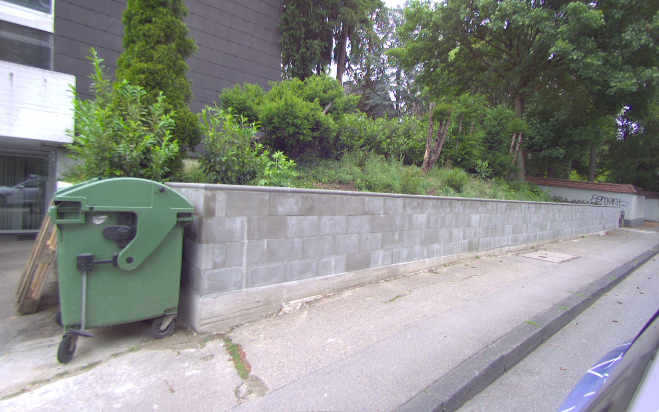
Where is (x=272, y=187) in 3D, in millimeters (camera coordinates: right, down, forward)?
(-581, -150, 3764)

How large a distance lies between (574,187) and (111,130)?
934 inches

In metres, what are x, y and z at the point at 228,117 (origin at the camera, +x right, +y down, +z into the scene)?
(-1.52, -1.27, 5.34)

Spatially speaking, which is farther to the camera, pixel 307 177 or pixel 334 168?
pixel 334 168

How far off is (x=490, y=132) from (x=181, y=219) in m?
13.1

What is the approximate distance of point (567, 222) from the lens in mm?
11100

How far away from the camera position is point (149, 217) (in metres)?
2.88

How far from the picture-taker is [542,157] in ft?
59.7

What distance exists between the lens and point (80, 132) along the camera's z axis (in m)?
3.72

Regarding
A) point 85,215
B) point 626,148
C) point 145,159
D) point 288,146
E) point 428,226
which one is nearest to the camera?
point 85,215

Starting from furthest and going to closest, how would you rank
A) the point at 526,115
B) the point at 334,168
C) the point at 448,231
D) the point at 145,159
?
1. the point at 526,115
2. the point at 334,168
3. the point at 448,231
4. the point at 145,159

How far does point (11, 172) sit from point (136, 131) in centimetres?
686

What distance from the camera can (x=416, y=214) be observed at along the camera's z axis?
18.4 ft

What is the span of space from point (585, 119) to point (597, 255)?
467 inches

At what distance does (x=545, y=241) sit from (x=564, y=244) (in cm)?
54

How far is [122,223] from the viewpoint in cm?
279

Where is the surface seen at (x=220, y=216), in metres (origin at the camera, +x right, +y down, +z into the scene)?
(-1.05, 0.14, 3.42)

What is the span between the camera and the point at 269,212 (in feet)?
12.4

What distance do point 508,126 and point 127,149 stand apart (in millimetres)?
14770

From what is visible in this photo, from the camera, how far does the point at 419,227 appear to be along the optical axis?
5686mm

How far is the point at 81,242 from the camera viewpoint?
2.69m

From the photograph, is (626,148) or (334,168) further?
(626,148)

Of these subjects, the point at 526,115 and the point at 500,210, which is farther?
the point at 526,115
